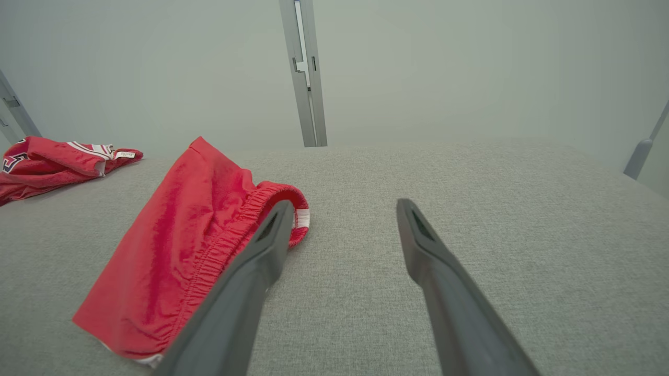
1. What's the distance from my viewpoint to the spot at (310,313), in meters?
Roughly 0.203 m from the viewpoint.
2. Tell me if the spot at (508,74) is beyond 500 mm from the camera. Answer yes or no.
yes
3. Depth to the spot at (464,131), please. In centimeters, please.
Maybe 74.4 cm.
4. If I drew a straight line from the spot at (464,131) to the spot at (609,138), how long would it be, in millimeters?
Close to 414 mm.
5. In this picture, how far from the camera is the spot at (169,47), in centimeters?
The spot at (169,47) sits about 70.2 cm away.
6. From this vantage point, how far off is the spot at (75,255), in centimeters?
Estimated at 28.0 cm.
